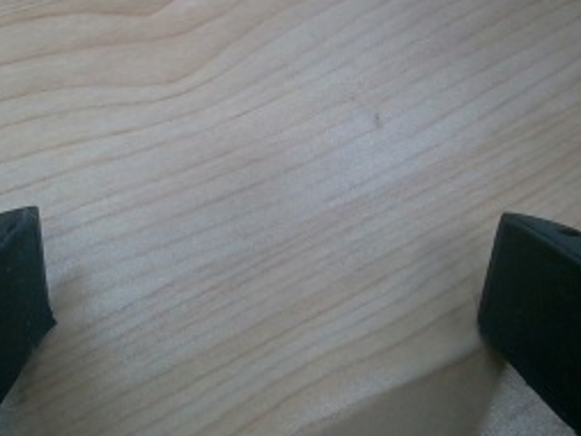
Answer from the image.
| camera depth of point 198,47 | 12.8 cm |
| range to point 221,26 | 13.2 cm |
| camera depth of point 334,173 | 11.6 cm |
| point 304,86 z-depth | 12.6 cm |
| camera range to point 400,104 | 12.7 cm |
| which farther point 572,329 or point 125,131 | Point 125,131 |
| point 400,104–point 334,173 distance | 2.7 cm |
